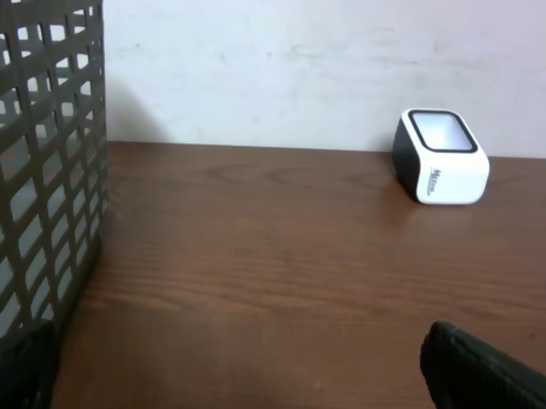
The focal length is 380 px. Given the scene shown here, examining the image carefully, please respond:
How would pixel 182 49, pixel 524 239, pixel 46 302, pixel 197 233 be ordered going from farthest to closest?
pixel 182 49 → pixel 524 239 → pixel 197 233 → pixel 46 302

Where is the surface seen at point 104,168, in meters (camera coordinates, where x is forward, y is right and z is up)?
(0.337, -0.155, 0.033)

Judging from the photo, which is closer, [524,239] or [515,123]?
[524,239]

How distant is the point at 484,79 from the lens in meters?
0.60

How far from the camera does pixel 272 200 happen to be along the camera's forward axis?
0.48 m

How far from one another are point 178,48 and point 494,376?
564mm

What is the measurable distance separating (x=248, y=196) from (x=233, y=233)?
0.08 meters

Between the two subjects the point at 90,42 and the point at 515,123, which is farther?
the point at 515,123

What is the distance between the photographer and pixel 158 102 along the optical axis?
1.898ft

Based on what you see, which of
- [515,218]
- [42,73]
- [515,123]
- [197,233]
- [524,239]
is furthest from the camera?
[515,123]

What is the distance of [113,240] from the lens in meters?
0.39

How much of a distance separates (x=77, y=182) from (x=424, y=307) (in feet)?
0.99

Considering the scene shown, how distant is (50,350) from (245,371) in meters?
0.20

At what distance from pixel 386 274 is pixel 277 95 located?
1.078ft

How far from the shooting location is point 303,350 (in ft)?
0.96

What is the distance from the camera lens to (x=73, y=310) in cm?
30.4

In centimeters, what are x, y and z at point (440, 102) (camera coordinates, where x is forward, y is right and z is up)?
(61.2, 25.5, 15.6)

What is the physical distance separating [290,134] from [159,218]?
0.28 metres

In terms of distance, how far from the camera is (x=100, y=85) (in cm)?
29.8

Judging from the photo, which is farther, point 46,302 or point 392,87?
point 392,87

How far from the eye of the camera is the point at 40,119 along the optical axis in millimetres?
194

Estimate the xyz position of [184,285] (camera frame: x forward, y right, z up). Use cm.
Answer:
(34.3, -8.2, -7.3)

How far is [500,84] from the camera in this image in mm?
604
